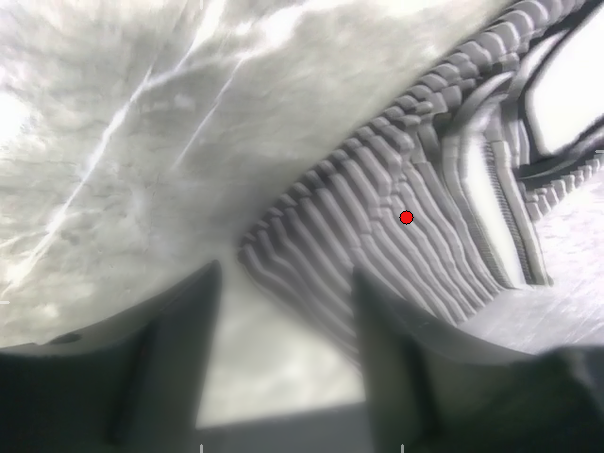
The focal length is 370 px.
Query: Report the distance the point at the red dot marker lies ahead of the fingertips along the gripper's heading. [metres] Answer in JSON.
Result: {"value_m": 0.075}
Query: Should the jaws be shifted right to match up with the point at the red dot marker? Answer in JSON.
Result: {"value": true}
